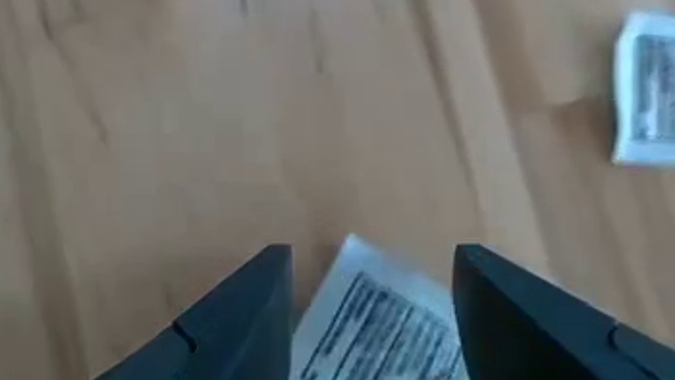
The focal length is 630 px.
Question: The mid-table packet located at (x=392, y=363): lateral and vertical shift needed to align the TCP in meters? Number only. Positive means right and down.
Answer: (0.003, 0.024)

